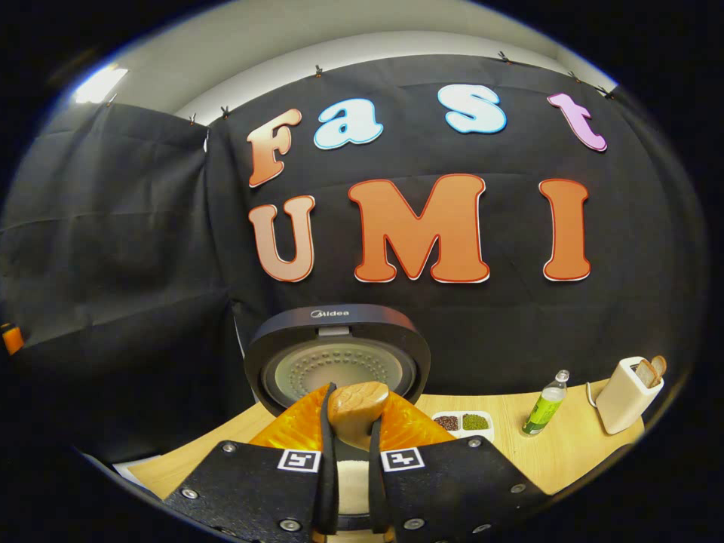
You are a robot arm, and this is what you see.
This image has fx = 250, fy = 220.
Operator: Where along the depth axis is the small white tray seen at (462, 423), counting from the camera (meters)?
Robot: 0.438 m
Operator: Please determine how far apart the spot at pixel (214, 368) and the small white tray seen at (462, 423) are. (in meters)
Robot: 0.972 m
Operator: Estimate depth: the spot at pixel (381, 240). (in meters)
Robot: 0.659 m
Operator: Find the distance between the wooden spoon seen at (357, 411) and the camera. (in meters)
Robot: 0.098 m
Operator: does the camera sit more than 0.49 m from the rice cooker seen at (337, 339)
Robot: Nope
Operator: Estimate the camera's range to the spot at pixel (347, 174). (in meters)
Robot: 0.673 m
